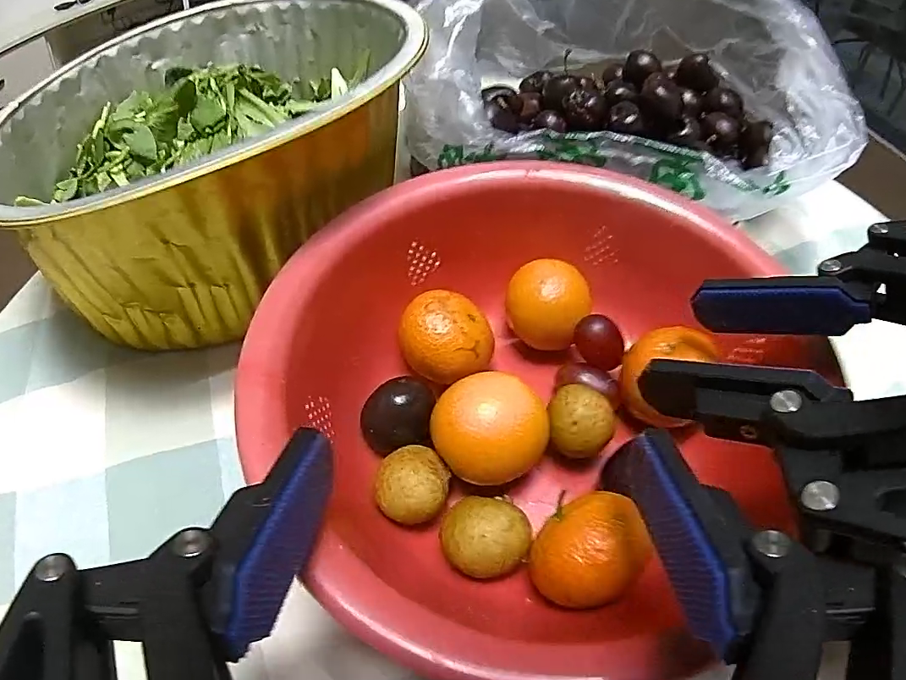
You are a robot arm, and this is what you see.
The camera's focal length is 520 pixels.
Query: What's the grasp width for the speckled yellow-brown fruit at (409,483)?
Result: Roughly 2.3 centimeters
Query: Where along the depth axis is the red bowl, counting from the camera?
Result: Roughly 16.4 centimeters
Query: Find the distance between the speckled yellow-brown fruit at (409,483) and the camera.
Result: Roughly 15.2 centimeters
